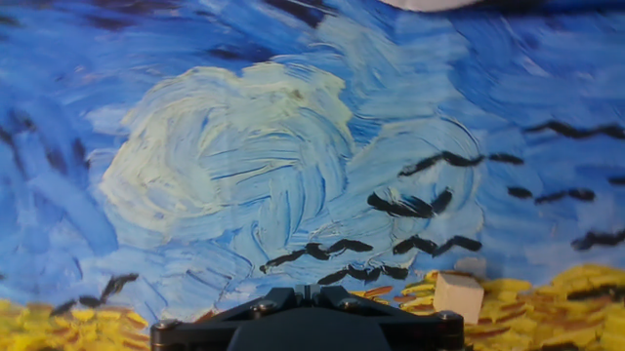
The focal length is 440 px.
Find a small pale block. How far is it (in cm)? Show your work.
Pixel: (459, 293)
Edge pixels: (435, 293), (482, 302)
Apparent size = √((482 - 435)² + (302 - 293)²) = 48 px
True size ≈ 3.8 cm
Depth = focal length × true size / apparent size = 440 × 3.8 / 48 = 34.8 cm
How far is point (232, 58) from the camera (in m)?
0.380
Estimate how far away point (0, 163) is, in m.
0.400
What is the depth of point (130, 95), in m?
0.388
